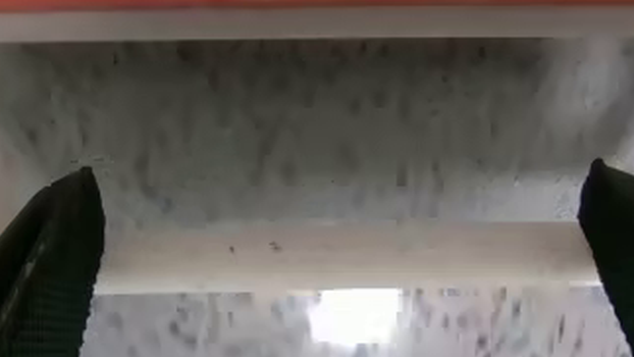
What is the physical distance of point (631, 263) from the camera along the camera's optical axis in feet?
0.334

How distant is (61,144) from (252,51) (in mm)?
48

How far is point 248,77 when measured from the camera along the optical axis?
0.139m

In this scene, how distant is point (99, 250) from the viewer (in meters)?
0.113

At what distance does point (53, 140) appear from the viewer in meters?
0.141

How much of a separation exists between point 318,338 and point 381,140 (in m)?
0.053

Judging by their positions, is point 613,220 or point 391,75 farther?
point 391,75

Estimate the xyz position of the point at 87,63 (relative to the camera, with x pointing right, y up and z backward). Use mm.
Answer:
(-49, 25, -136)

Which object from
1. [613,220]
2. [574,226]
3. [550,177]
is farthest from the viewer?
[550,177]

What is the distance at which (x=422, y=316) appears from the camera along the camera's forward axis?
0.522 feet

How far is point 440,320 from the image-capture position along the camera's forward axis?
160mm

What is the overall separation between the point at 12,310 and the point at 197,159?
69mm

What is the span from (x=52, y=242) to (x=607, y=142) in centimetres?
12.1

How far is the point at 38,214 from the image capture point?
0.319 feet

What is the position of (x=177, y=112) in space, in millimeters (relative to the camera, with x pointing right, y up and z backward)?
(-31, 14, -140)

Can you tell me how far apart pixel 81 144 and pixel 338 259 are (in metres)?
0.064

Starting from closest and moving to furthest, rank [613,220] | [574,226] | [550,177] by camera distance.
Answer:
[613,220] < [574,226] < [550,177]

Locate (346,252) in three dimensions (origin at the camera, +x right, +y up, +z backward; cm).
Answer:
(0.6, -1.5, -12.4)

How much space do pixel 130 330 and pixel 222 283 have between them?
4.7 cm

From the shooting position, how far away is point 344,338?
6.30 inches

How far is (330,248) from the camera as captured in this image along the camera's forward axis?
12.4 cm

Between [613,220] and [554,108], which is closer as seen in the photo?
[613,220]

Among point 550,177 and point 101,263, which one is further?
point 550,177
